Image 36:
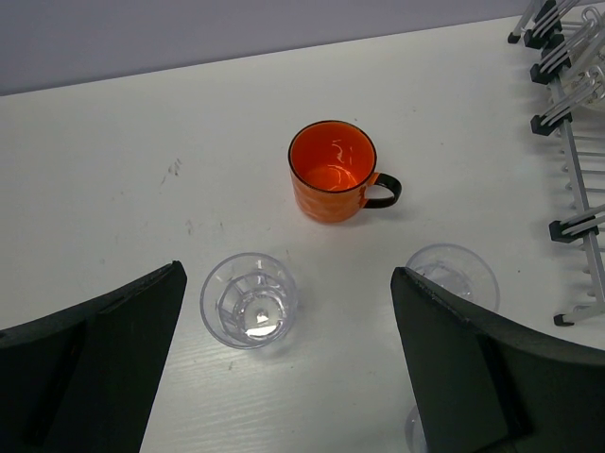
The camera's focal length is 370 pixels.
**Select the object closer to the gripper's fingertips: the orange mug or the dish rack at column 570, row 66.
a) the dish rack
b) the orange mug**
b)

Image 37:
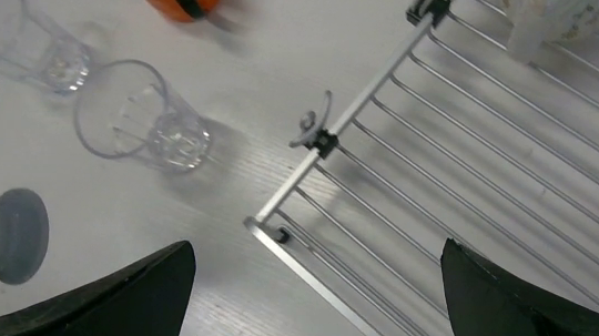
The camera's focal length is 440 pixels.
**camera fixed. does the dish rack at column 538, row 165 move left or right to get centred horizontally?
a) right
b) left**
b)

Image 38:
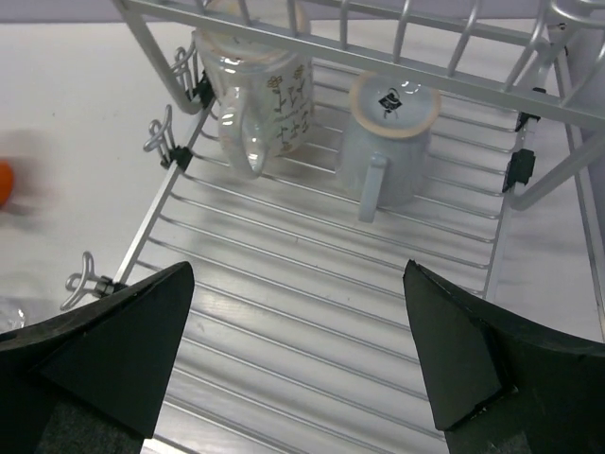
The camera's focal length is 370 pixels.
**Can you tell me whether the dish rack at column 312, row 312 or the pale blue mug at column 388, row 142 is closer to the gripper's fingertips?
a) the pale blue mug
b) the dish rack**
a)

